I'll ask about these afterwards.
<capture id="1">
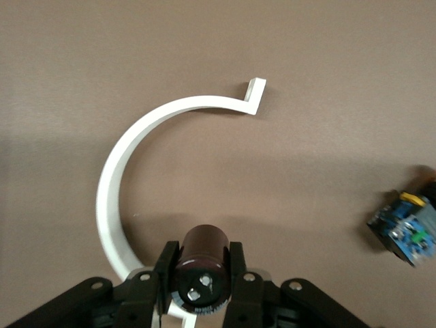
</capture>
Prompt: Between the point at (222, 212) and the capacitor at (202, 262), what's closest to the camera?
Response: The capacitor at (202, 262)

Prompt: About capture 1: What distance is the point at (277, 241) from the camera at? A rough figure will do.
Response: 211 millimetres

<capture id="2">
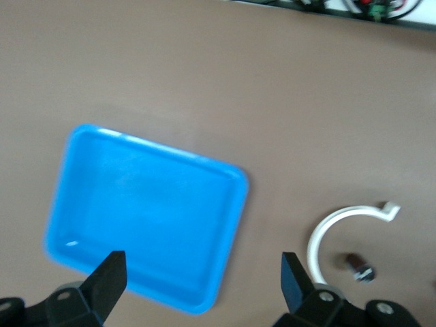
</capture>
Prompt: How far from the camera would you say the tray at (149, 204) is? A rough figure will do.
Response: 480 millimetres

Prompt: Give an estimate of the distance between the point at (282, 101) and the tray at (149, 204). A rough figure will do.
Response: 296 millimetres

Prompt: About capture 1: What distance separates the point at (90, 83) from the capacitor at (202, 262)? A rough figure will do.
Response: 156 millimetres

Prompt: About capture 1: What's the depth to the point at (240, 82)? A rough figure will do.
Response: 200 millimetres

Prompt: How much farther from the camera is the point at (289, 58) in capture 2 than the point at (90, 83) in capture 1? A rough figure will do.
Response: 248 millimetres

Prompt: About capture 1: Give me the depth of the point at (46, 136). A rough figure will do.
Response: 195 millimetres

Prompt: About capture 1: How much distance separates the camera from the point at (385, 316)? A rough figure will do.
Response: 222 millimetres

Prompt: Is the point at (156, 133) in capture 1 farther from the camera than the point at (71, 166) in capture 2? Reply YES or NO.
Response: NO

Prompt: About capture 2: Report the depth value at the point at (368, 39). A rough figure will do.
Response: 423 millimetres

